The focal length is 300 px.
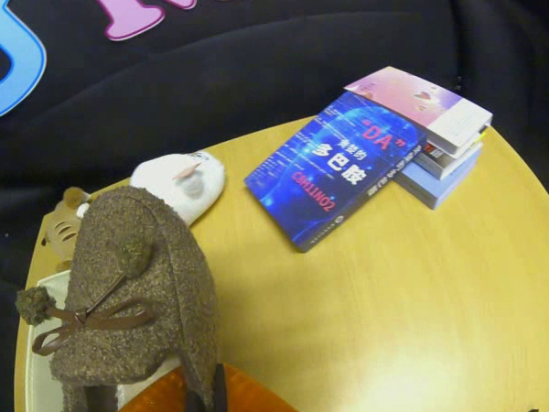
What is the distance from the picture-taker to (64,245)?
502 millimetres

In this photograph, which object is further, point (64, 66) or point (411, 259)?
point (64, 66)

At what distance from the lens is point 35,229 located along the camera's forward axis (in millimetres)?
762

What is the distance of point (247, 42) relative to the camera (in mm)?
547

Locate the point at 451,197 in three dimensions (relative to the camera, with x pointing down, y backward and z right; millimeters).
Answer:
(-28, -432, 293)

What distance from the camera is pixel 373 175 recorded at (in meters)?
0.41

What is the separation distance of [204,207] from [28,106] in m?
0.50

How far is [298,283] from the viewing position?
0.41m

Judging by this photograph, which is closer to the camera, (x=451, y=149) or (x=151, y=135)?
(x=451, y=149)

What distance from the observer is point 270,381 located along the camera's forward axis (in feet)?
1.07

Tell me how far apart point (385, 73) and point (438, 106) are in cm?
16.0

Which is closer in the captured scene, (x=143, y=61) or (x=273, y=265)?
(x=273, y=265)

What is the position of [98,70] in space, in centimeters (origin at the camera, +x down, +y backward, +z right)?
(-34.1, -48.6, -33.5)

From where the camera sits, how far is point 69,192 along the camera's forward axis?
0.59 metres

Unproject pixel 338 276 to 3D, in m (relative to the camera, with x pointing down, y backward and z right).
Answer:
(0.109, -0.401, 0.091)

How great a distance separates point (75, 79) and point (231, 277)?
0.56 m

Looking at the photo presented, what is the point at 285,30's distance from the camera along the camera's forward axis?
54.5cm

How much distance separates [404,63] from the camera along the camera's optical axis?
682 mm

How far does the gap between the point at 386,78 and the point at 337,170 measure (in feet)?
0.98

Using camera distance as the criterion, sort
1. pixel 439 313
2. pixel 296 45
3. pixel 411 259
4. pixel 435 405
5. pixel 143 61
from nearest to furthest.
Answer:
pixel 435 405 < pixel 439 313 < pixel 411 259 < pixel 143 61 < pixel 296 45

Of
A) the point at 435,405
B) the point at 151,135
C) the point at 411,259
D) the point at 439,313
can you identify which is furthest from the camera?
the point at 151,135

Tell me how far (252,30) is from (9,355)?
1213 millimetres

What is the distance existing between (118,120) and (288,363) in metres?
0.65
